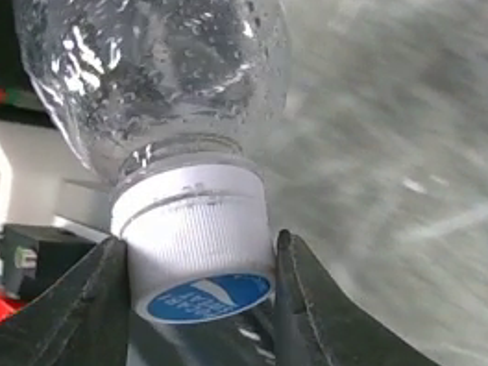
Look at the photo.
The white cap at (x=195, y=222) width? No need to be exact. Say it as you would aloud.
twenty-seven millimetres
what depth is the white cap at (x=195, y=222) at
No need to be exact. Say it as you would aloud.
one hundred thirty-five millimetres
How far is the bottle at (x=148, y=13) from me, looking through this camera? No need to be exact. Say it as you would aloud.
one hundred forty-three millimetres
